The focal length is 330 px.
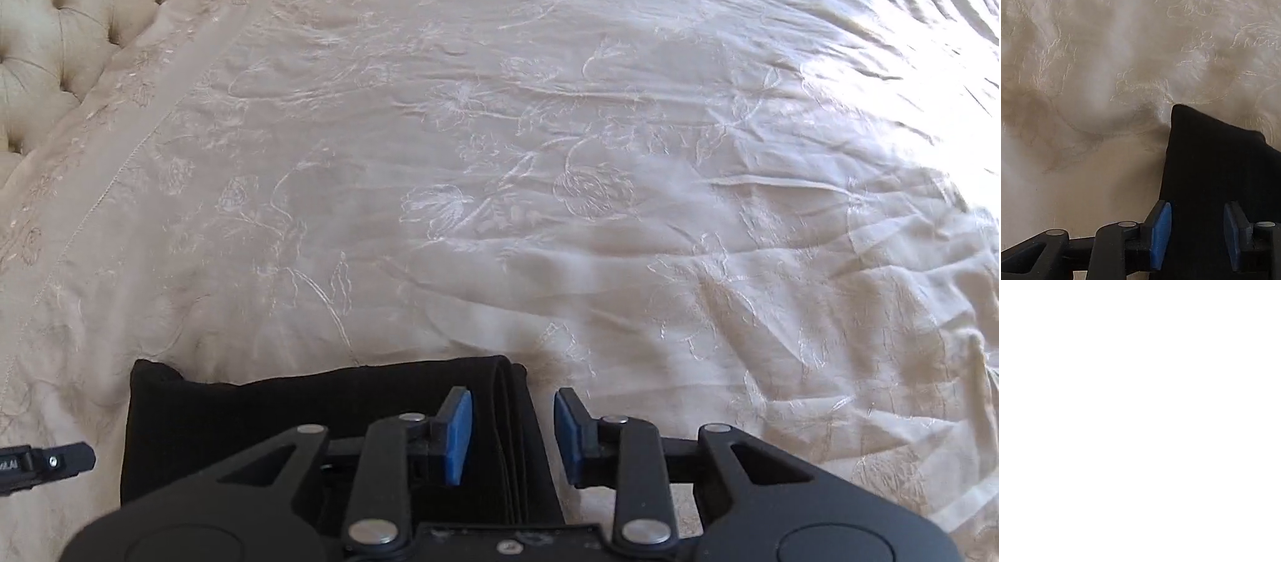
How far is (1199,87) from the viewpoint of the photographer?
0.921 ft

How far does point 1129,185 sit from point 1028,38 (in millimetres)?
159

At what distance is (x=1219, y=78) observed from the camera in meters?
0.285

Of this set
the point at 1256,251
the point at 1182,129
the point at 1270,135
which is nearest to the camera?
the point at 1256,251

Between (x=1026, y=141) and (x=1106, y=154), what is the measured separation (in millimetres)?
67

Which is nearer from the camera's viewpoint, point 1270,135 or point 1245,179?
point 1245,179

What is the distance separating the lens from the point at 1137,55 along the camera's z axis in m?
0.289

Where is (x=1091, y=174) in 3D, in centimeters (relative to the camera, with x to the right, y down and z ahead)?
(-3.8, 2.6, 25.1)

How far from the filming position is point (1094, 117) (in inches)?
10.51

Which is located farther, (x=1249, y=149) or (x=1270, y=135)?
(x=1270, y=135)

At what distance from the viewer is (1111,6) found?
30.6 centimetres

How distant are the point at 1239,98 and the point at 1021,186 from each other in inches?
7.72

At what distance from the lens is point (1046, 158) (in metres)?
0.254

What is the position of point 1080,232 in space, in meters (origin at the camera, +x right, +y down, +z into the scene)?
(-0.045, 0.066, 0.231)

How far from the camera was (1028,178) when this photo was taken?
0.804ft

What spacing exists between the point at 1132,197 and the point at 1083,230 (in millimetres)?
44

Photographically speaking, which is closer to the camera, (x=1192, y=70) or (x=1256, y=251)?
(x=1256, y=251)

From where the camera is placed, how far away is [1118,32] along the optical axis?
29.5 cm

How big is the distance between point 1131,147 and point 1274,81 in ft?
0.483

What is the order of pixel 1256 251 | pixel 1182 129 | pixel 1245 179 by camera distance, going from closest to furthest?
pixel 1256 251 < pixel 1245 179 < pixel 1182 129

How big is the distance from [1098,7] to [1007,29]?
0.091 metres

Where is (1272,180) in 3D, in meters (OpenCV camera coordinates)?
(0.085, 0.027, 0.201)

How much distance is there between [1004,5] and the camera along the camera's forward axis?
0.278 m
